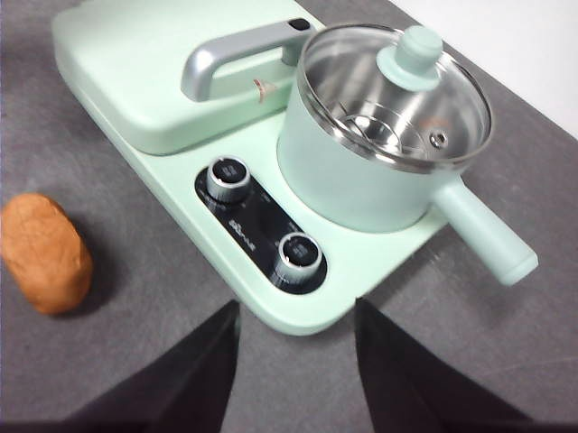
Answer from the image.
remaining end effector advance to the mint-green knob:
21 cm.
hand lateral shift for the mint-green knob:
8 cm right.
lateral move to align with the potato:
17 cm left.
TCP to the potato along tool axis:
14 cm.
